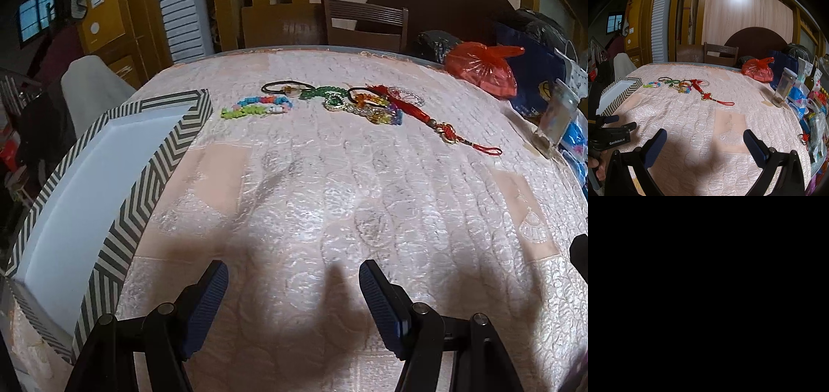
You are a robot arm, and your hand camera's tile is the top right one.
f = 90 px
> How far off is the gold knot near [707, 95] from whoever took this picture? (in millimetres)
336
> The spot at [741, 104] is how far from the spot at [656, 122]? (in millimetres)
283
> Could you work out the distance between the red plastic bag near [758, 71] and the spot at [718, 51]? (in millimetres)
577
